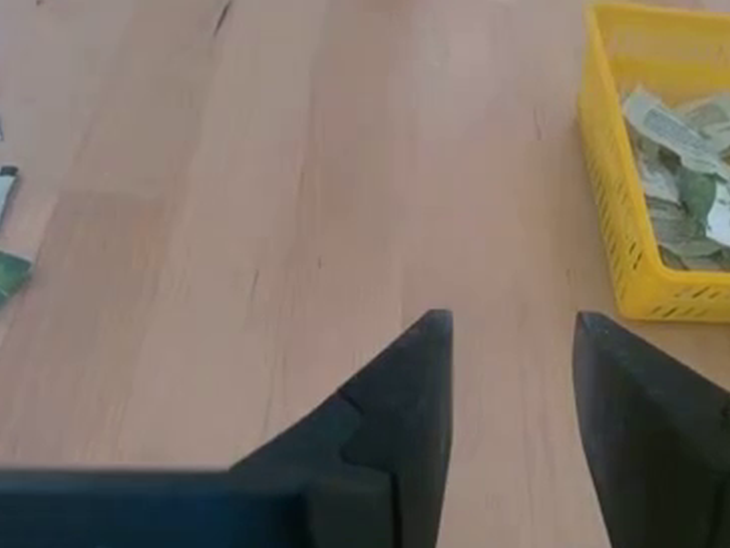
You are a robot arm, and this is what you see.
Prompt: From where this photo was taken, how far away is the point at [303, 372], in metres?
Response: Estimated at 0.24 metres.

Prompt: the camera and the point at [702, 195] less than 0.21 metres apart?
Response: No.

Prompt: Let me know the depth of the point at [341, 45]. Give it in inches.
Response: I'd say 13 inches.

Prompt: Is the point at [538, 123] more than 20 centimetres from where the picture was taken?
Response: Yes.

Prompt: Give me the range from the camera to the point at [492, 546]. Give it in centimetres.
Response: It's about 21 centimetres away.

